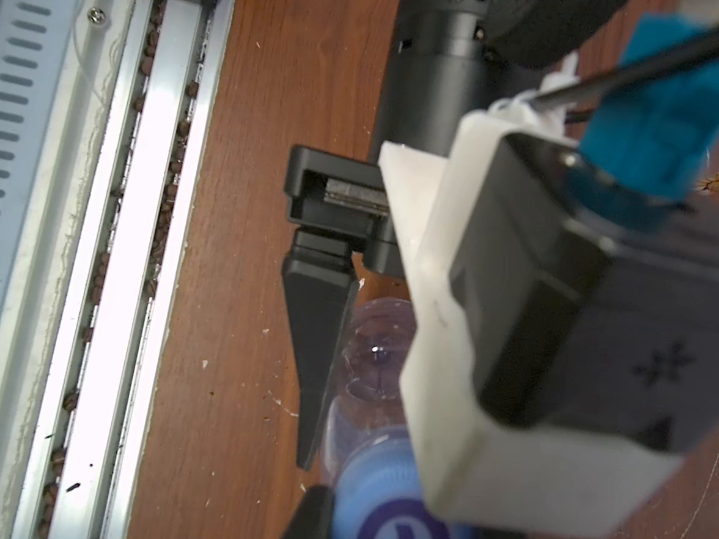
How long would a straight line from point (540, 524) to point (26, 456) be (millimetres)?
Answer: 297 mm
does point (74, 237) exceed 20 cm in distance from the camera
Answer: yes
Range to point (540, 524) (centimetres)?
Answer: 5.9 cm
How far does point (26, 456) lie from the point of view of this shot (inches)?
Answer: 9.8 in
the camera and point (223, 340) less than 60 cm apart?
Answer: yes
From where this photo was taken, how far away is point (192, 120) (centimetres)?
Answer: 28.5 cm
